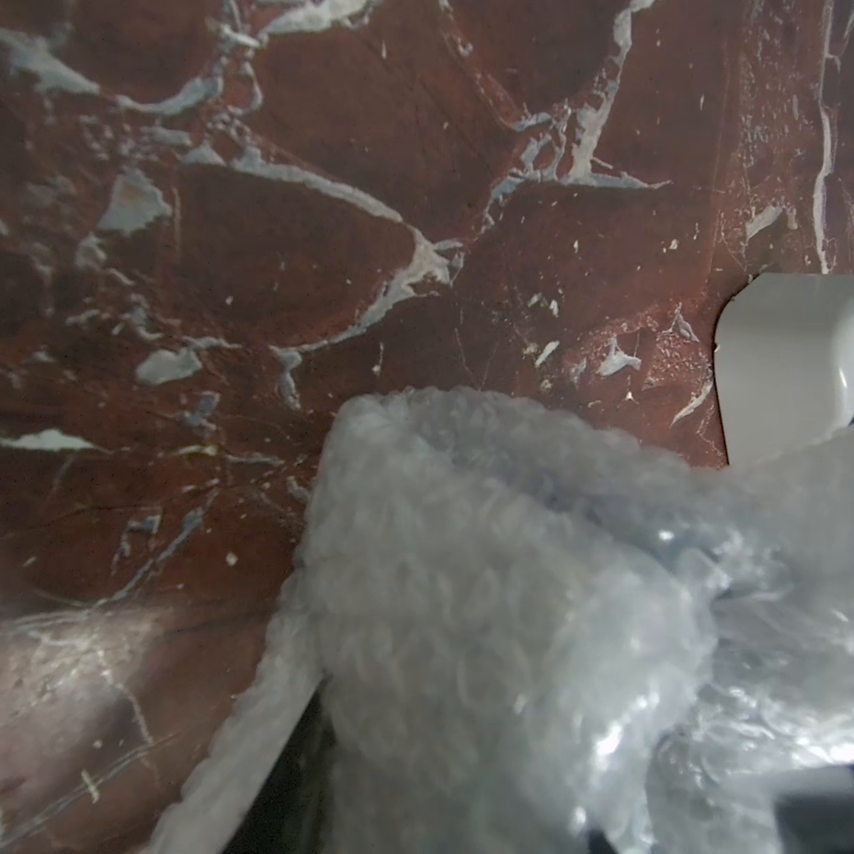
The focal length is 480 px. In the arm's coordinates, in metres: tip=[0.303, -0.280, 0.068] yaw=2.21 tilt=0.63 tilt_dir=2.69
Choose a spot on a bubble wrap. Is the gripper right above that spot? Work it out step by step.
Bubble wrap: at (541, 721)
Spot straight below the gripper: (318, 583)
Gap right in the picture ≈ -0.001 m
Gap up in the picture ≈ 0.020 m (measured parallel to the ground, though from here the point appears below the landing spot)
Picture right, in the arm's axes = (cos(yaw), sin(yaw)) = (cos(2.21), sin(2.21)) = (-0.597, 0.803)
Picture up, in the arm's axes = (-sin(yaw), cos(yaw)) = (-0.803, -0.597)
Move = gap right × picture right + gap up × picture up = -0.001 × (-0.597, 0.803) + 0.020 × (-0.803, -0.597) = (-0.015, -0.013) m
New position = tip + move = (0.303, -0.280) + (-0.015, -0.013) = (0.288, -0.293) m
Length of the move = √((-0.015)² + (-0.013)²) = 0.01985 m
Lined up (within 0.02 m)? 0.01985 < 0.02, so yes
